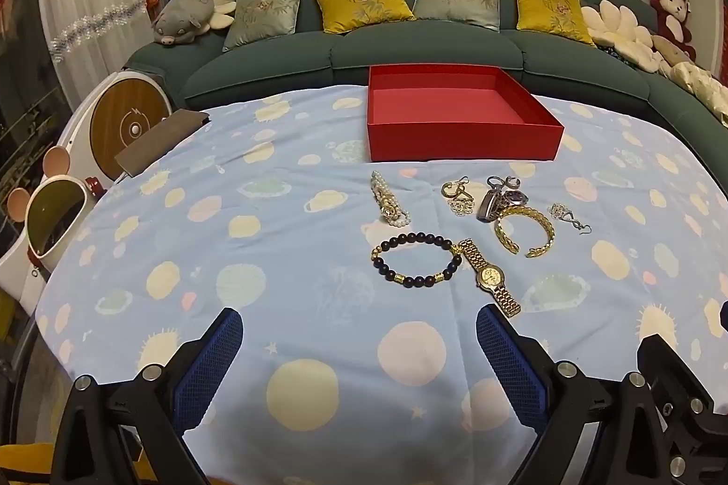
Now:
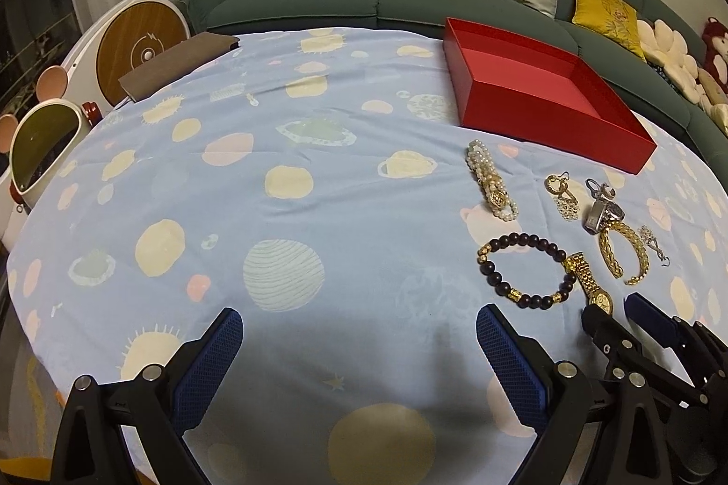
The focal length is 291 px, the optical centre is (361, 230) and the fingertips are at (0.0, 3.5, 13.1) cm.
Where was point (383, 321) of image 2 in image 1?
[302, 308]
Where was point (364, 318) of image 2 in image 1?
[290, 307]
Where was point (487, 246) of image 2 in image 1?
[378, 247]
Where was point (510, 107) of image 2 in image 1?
[412, 136]
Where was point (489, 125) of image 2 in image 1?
[395, 156]
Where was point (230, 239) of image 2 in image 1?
[208, 268]
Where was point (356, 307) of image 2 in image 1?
[285, 300]
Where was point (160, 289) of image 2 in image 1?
[163, 306]
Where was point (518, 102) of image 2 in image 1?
[419, 131]
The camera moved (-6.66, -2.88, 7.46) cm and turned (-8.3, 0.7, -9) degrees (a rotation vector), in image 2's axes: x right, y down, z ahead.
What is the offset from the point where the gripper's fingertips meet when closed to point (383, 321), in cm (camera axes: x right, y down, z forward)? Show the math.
Same point in image 1: (302, 308)
Lens distortion: small
Without the rotation = (302, 308) rotated by (8.3, -0.7, 9) degrees = (292, 254)
Disparity in x = 292 - 383 = -91 px
Pixels from centre = 292 - 361 = -69 px
Depth = (focal length * move right - pixels from centre * move ahead) / disparity = (291 * (-6.66) - (-69) * 7.46) / (-91) = (-1938.06 - (-514.74)) / (-91) = -1423.32 / (-91) = 15.6 cm
Right of the camera ≈ 1.2 cm
Down from the camera ≈ 5.1 cm
Offset = (right, down, depth) - fingertips = (1.2, 5.1, 15.6) - (0.0, 3.5, 13.1) = (1.2, 1.6, 2.5) cm
Is that point where the fingertips would close? no
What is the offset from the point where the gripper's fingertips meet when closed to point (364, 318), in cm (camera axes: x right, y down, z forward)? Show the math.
Same point in image 1: (290, 307)
Lens distortion: too large to triangulate
Estimated depth ≈ 14.9 cm
Right of the camera ≈ 0.2 cm
Down from the camera ≈ 4.7 cm
Offset = (right, down, depth) - fingertips = (0.2, 4.7, 14.9) - (0.0, 3.5, 13.1) = (0.2, 1.2, 1.8) cm
Is that point where the fingertips would close? maybe
